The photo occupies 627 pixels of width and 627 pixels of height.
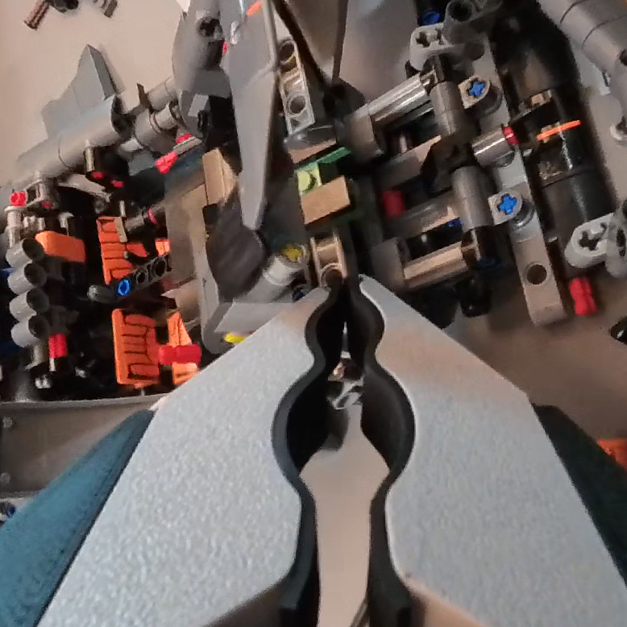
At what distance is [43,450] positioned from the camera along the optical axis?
0.496ft

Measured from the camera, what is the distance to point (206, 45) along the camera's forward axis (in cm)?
14.7

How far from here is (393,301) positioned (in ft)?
0.398

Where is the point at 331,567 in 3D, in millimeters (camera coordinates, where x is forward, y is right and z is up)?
(183, 6, -74)

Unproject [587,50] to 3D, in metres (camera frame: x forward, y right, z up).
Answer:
(0.135, 0.057, 0.054)

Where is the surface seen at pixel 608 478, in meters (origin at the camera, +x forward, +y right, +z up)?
(0.080, 0.038, -0.021)

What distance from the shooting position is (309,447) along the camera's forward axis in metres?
0.107

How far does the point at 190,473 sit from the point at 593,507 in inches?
2.00

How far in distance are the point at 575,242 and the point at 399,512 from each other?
8.3 centimetres

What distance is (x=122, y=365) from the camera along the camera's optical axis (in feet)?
0.641

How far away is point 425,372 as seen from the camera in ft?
0.332

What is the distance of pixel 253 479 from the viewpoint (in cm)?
8.3

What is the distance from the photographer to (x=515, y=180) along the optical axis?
0.150 metres

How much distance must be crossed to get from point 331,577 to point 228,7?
0.147m

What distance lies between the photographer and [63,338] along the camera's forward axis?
0.192 m
